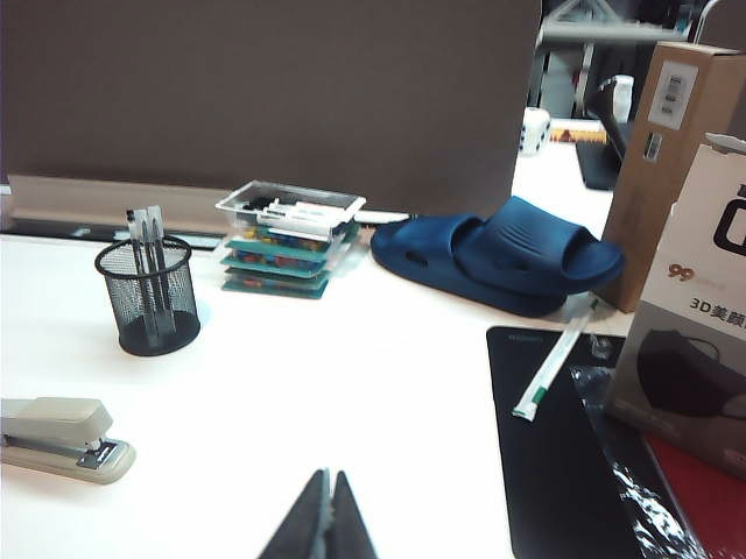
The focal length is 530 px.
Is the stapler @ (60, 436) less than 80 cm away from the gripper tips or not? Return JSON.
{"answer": true}
